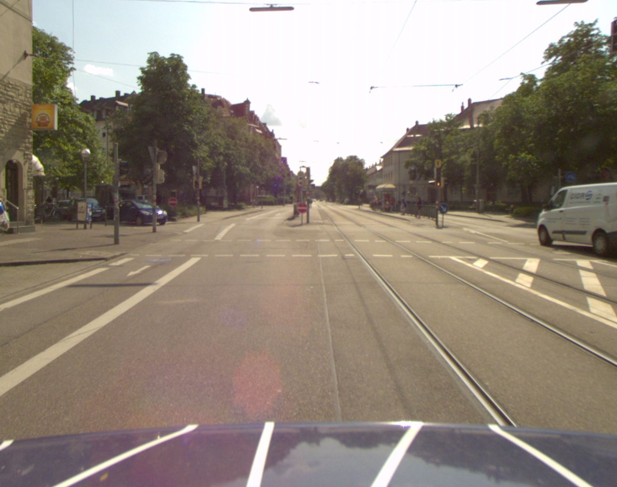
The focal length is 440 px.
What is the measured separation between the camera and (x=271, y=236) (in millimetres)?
19049

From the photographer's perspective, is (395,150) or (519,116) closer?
(519,116)

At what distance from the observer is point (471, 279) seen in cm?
929

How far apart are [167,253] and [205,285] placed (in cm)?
555

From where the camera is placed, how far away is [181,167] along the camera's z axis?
125ft

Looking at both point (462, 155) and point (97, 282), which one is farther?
point (462, 155)

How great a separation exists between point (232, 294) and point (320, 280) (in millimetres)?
2133

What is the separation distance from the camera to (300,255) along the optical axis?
1298 centimetres

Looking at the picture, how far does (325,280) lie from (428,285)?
1974 mm

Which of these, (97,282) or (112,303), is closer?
(112,303)

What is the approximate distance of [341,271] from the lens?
10.2 metres

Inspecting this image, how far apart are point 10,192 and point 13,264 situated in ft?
25.7

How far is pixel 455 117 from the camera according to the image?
70.7 m

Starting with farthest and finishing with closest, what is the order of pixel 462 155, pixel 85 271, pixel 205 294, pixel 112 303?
1. pixel 462 155
2. pixel 85 271
3. pixel 205 294
4. pixel 112 303

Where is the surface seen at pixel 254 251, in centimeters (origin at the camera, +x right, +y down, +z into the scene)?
(-174, 24, 1362)

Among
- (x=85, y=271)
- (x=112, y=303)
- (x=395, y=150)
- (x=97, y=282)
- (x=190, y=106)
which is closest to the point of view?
(x=112, y=303)

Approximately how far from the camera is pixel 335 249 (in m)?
14.3

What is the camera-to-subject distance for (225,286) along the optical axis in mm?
8382

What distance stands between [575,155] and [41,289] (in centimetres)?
3612

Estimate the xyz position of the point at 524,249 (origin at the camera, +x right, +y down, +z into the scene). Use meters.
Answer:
(6.94, 0.13, 14.94)

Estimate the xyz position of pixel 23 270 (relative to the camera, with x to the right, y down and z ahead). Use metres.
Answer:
(-6.59, 0.62, 9.59)

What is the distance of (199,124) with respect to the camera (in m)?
35.3

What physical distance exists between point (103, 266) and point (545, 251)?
13.1m
